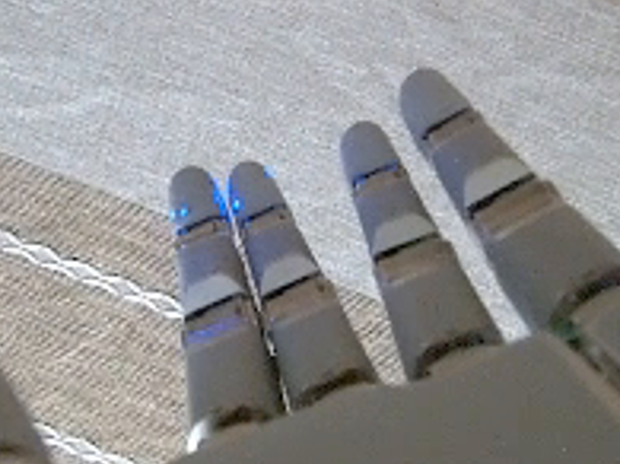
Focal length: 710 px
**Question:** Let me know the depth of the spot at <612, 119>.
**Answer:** Looks like 45.9 cm.

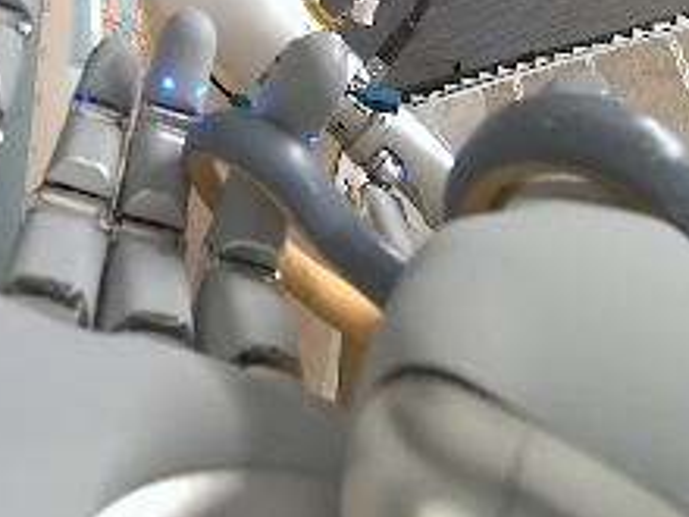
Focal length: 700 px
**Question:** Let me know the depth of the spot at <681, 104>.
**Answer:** Looks like 94.4 cm.

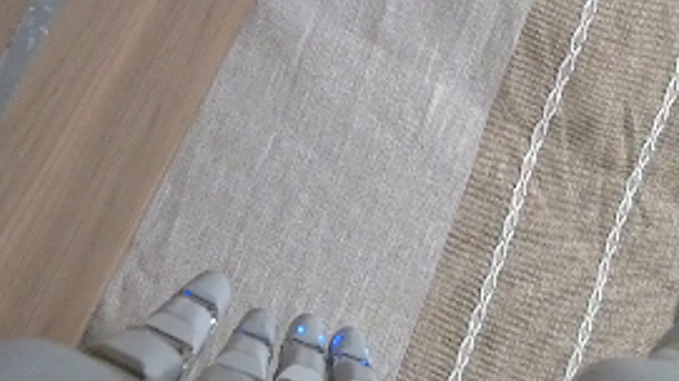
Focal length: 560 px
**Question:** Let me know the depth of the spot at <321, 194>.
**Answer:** Looks like 51.4 cm.

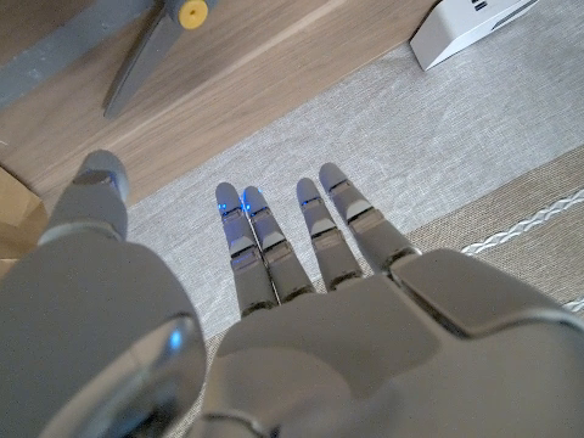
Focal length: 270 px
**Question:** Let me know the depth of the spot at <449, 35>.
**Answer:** Looks like 33.2 cm.

